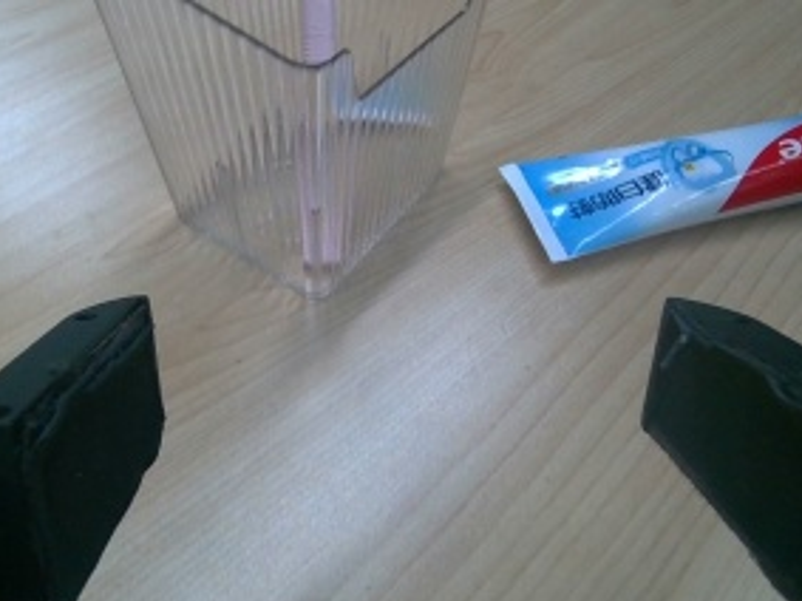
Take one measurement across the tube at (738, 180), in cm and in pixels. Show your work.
Real size: about 3.8 cm
Opposite edges: (729, 129), (744, 212)
Apparent size = sqrt((744 - 729)^2 + (212 - 129)^2) = 84 px
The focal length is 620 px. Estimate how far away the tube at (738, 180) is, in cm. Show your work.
Depth = focal length * real size / apparent size = 620 * 3.8 / 84 = 28.0 cm
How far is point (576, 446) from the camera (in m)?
0.216
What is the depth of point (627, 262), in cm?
26.2
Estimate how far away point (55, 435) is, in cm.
6.8
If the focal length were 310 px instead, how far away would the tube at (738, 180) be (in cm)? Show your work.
Depth = focal length * real size / apparent size = 310 * 3.8 / 84 = 14.0 cm
